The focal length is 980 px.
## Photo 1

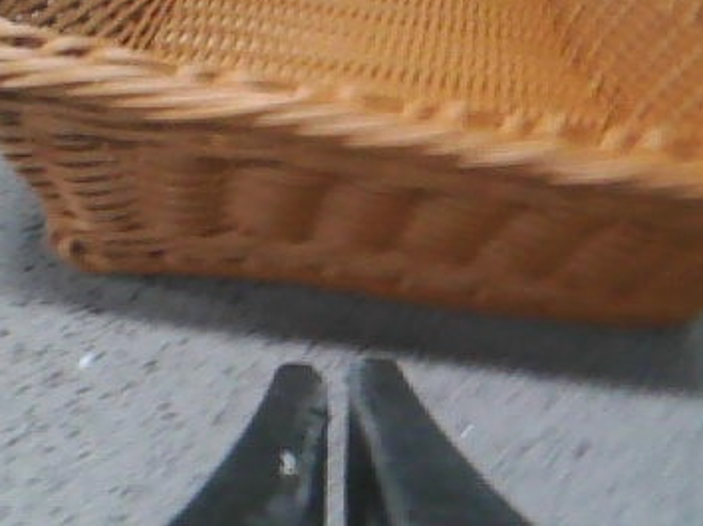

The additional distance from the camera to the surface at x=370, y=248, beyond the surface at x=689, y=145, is 1.3 inches.
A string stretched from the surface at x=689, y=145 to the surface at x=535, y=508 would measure 3.2 inches.
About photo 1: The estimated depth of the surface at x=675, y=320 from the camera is 10.2 inches.
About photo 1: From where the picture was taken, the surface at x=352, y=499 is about 4.4 inches away.
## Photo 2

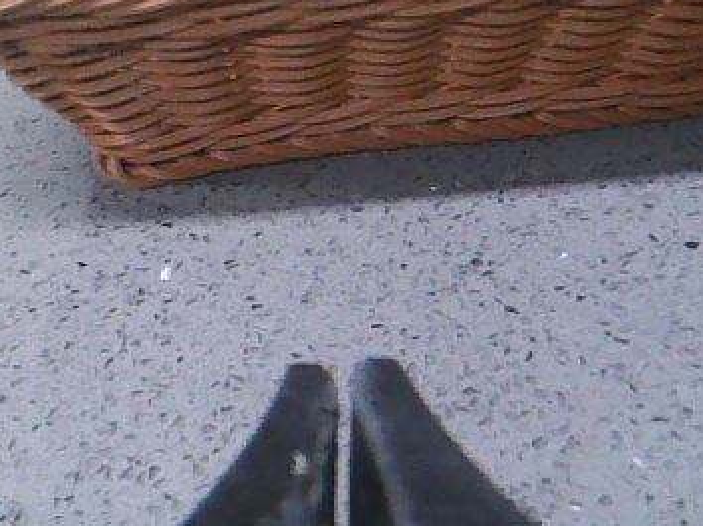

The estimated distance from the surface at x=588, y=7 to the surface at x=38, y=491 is 5.4 inches.
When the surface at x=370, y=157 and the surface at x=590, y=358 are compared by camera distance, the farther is the surface at x=370, y=157.
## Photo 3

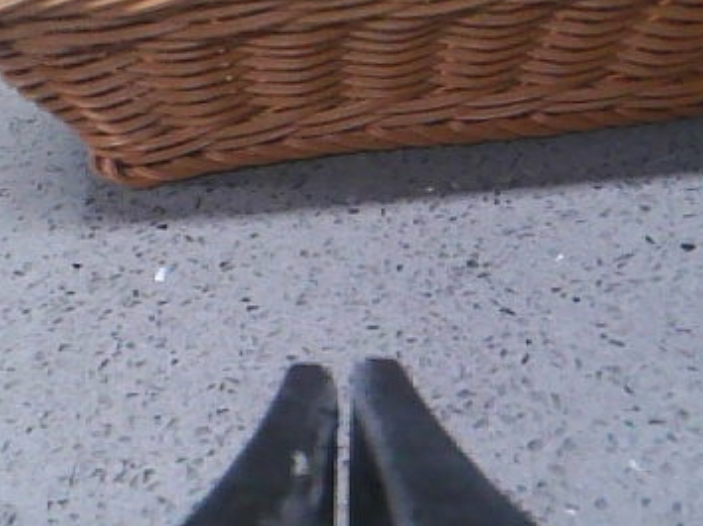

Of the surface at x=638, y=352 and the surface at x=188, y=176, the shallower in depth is the surface at x=638, y=352.
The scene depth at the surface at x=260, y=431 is 3.7 inches.
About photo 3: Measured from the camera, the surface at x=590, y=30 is 7.9 inches away.
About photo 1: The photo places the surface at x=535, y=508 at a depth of 8.1 inches.
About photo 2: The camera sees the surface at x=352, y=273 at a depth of 8.4 inches.
